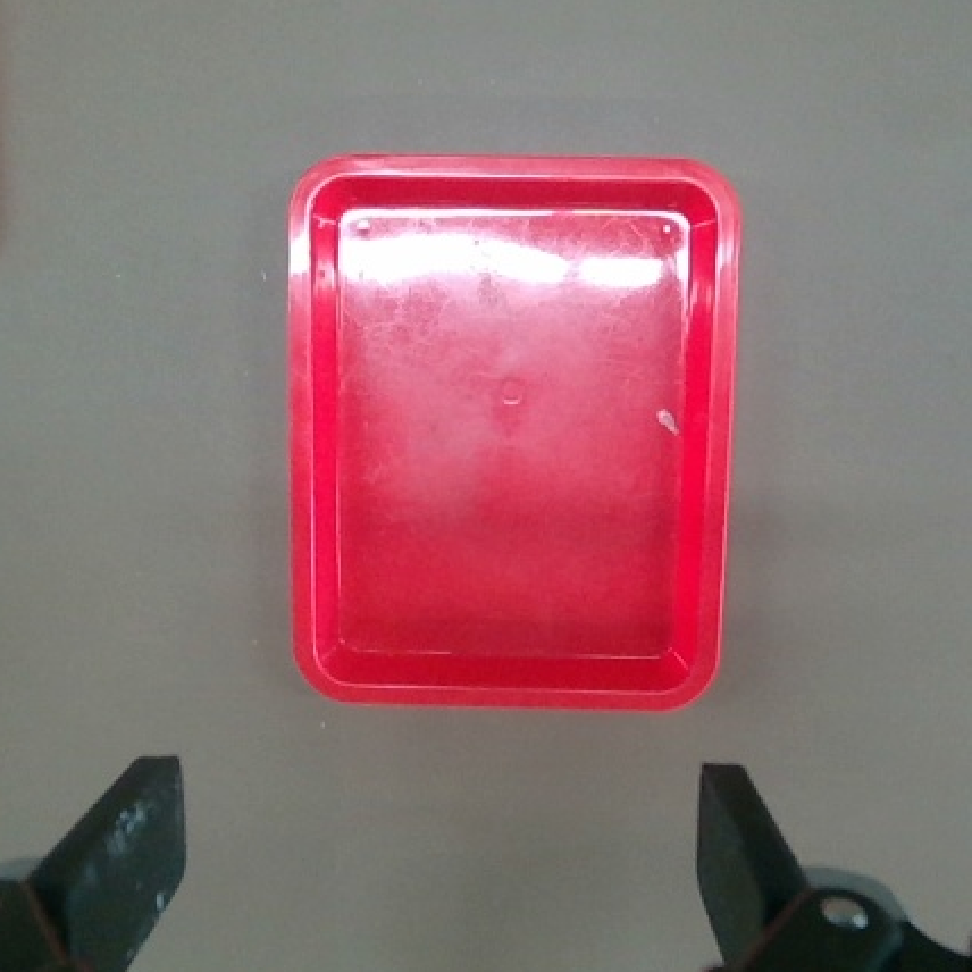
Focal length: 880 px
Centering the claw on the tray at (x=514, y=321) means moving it 0.019 metres to the right and 0.102 metres up.
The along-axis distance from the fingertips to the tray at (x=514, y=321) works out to 0.397 metres.
